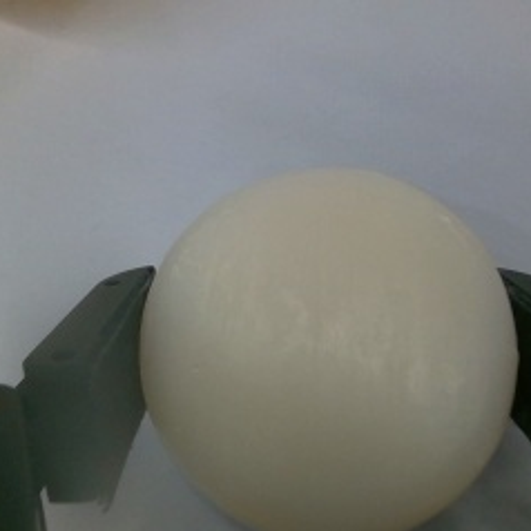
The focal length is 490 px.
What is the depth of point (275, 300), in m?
0.068
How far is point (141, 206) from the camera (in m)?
0.138
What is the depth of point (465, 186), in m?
0.129
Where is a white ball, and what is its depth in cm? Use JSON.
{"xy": [329, 360], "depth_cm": 6.5}
